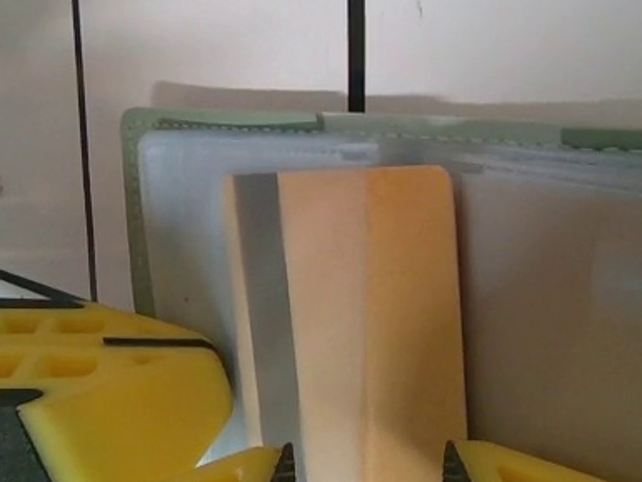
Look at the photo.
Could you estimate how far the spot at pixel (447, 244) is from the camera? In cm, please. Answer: 9.6
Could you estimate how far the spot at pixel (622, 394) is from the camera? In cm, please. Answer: 8.3
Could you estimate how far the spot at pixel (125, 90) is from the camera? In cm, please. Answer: 16.6
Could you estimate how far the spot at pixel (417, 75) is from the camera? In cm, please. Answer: 10.4
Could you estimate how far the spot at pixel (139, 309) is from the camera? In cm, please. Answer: 16.9
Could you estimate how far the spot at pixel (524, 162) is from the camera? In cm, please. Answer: 9.2
